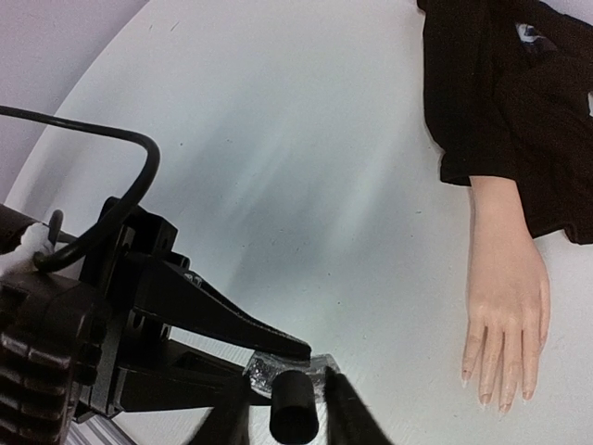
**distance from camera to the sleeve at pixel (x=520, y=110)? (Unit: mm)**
The sleeve at pixel (x=520, y=110) sits about 244 millimeters away.

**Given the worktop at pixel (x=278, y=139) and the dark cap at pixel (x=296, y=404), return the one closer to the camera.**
The dark cap.

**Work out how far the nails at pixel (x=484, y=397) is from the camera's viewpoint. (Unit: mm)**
Approximately 218 millimeters.

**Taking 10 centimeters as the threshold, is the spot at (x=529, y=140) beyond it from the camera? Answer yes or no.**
Yes.

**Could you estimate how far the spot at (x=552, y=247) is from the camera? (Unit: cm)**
Somewhere near 24.6 centimeters.

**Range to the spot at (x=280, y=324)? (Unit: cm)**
Around 28.3 centimeters.

